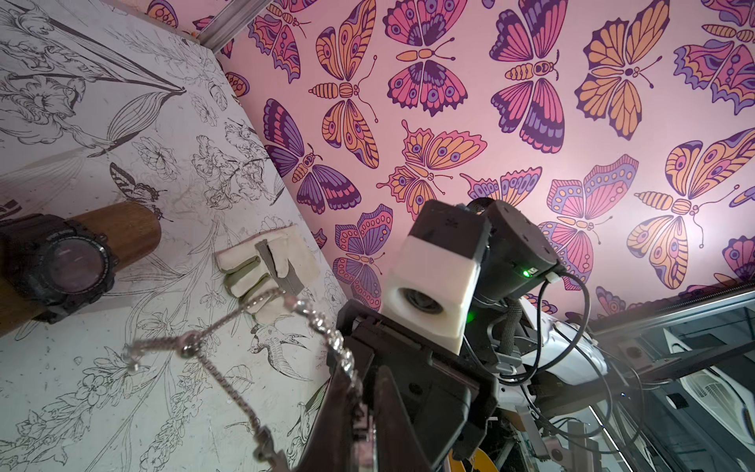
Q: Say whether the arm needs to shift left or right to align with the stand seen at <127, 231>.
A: left
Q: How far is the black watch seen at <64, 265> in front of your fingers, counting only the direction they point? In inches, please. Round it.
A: 3
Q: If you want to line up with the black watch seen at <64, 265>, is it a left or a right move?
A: left
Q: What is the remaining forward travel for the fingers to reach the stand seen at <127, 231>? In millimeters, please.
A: 145
